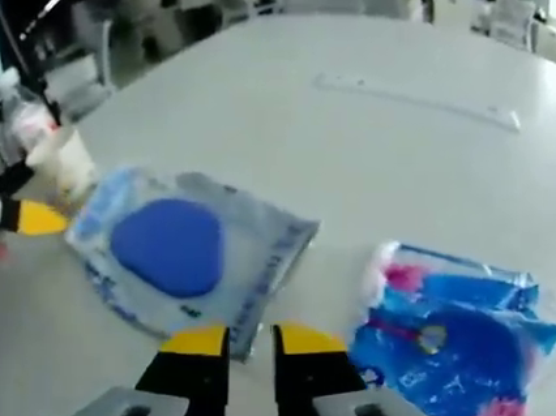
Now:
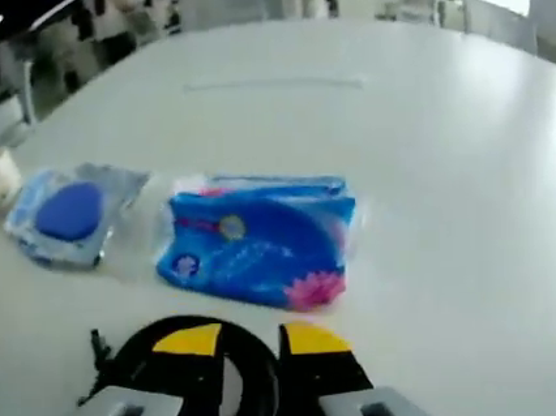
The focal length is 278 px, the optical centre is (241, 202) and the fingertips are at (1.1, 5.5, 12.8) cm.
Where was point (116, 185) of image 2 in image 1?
[247, 220]
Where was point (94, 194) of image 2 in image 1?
[211, 227]
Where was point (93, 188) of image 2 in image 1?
[208, 215]
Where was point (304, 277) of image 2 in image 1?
[489, 402]
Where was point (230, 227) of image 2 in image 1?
[429, 337]
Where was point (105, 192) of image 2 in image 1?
[227, 226]
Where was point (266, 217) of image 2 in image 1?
[468, 326]
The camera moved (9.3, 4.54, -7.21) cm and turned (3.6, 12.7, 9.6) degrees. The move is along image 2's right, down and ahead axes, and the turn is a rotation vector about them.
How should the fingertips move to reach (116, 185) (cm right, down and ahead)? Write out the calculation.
Match in image 1: (247, 220)
Lens distortion: too large to triangulate
Estimated depth ≈ 26.7 cm
Right of the camera ≈ -12.9 cm
Down from the camera ≈ -1.7 cm
Offset = (right, down, depth) − fingertips = (-12.9, -1.7, 26.7) − (1.1, 5.5, 12.8) = (-14.0, -7.2, 13.9) cm
Would the fingertips close on that exact spot? no
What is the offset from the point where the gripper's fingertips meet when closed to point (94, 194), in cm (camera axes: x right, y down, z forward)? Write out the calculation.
Match in image 1: (211, 227)
Lens distortion: large, but it mostly cancels out here
Corrected for the turn = (211, 227) rotated by (-3.6, -12.7, -9.6) degrees = (152, 257)
Disparity in y = 257 − 194 = 63 px
Pixels from centre = 257 − 202 = 55 px
Depth = (focal length × move down − pixels from centre × move ahead) ÷ disparity = (278 × 4.54 − 55 × (-7.21)) ÷ 63 = (1262.12 − (-396.55)) ÷ 63 = 1658.67 ÷ 63 = 26.3 cm
Right of the camera ≈ -15.5 cm
Down from the camera ≈ -0.7 cm
Offset = (right, down, depth) − fingertips = (-15.5, -0.7, 26.3) − (1.1, 5.5, 12.8) = (-16.6, -6.2, 13.5) cm
Would the fingertips close on that exact spot? no
